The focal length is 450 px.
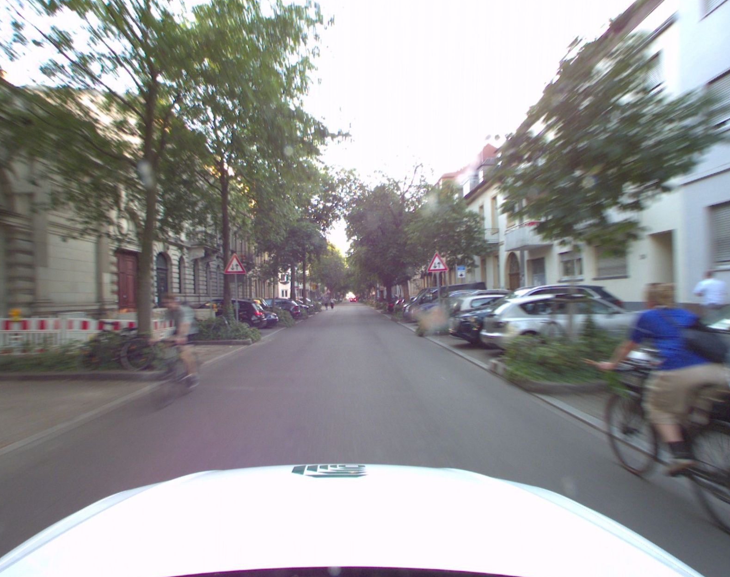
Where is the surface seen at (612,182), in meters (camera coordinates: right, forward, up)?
(4.59, 8.92, 1.95)

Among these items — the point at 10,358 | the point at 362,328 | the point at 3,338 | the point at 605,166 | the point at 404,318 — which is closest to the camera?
the point at 605,166

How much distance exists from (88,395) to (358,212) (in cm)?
2249

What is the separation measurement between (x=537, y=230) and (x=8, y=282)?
47.6 feet

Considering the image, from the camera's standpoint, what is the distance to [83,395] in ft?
23.6

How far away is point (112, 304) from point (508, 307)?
1522cm

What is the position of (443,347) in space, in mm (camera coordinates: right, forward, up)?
(2380, 14245, -1826)

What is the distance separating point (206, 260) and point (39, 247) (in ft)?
54.4

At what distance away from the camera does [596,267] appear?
1855 cm

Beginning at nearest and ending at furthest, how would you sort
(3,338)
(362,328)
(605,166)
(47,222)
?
(605,166) → (3,338) → (47,222) → (362,328)

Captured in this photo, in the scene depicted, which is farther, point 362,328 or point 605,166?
point 362,328

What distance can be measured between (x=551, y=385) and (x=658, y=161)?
14.7ft

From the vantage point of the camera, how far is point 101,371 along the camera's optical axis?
8.68 meters

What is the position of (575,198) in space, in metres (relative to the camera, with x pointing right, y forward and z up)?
(3.31, 7.53, 1.41)

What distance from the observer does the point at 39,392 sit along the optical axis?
745cm

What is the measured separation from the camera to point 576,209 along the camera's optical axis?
916 centimetres

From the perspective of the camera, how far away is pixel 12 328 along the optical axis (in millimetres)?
10523

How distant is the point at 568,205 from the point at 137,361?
869 cm

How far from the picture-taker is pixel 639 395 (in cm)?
397

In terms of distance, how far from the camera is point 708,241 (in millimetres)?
12981

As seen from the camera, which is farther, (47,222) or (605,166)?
(47,222)

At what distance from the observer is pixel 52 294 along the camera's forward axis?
47.1 feet

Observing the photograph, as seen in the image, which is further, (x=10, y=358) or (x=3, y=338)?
(x=3, y=338)
